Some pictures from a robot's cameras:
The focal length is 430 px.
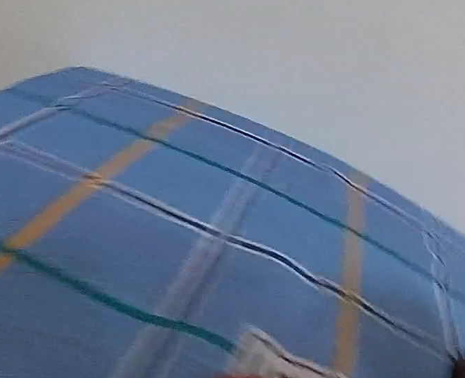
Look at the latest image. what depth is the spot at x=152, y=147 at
30.5 centimeters.
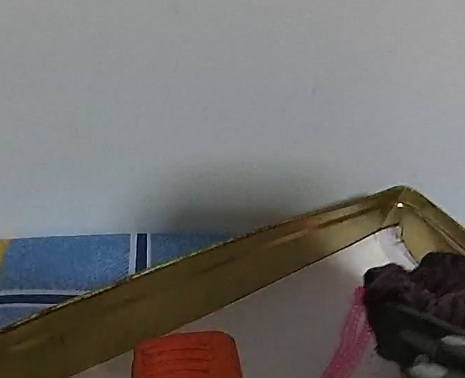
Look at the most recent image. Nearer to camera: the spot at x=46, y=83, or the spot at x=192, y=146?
The spot at x=46, y=83.
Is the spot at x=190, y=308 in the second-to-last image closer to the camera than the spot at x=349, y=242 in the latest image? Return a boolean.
True
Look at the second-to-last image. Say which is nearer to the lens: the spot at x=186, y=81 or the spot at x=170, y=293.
The spot at x=170, y=293.
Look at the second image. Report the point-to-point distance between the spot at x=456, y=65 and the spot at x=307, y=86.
8.5 centimeters.
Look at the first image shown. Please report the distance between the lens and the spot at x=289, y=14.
37.8 centimeters.
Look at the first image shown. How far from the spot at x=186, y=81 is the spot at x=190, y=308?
30.0 centimeters.
